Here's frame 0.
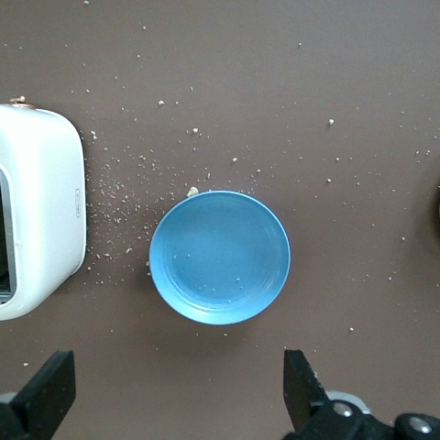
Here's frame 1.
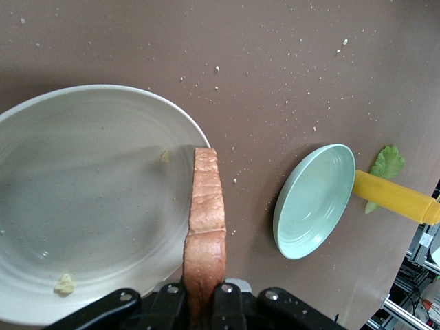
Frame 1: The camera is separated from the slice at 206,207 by 5.6 in.
